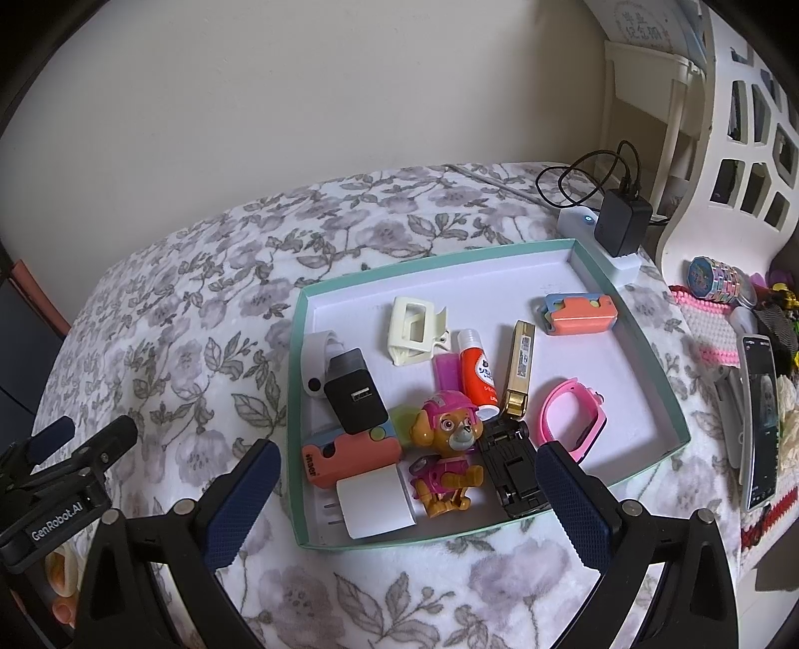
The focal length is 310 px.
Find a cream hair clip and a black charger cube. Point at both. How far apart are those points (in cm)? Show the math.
Cream hair clip: at (412, 335), depth ≈ 24.1 cm
Black charger cube: at (355, 400), depth ≈ 19.3 cm
Difference across the image ≈ 5.8 cm
Depth difference = 24.1 − 19.3 = 4.8 cm
Straight-line distance = √(difference across the image² + depth difference²) = √(5.8² + 4.8²) = 7.5 cm
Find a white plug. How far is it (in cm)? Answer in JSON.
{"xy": [375, 502], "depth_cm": 17.4}
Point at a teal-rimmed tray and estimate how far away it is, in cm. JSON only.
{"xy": [635, 388], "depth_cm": 20.9}
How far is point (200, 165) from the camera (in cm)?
45.0
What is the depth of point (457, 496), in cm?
17.9
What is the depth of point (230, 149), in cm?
43.5
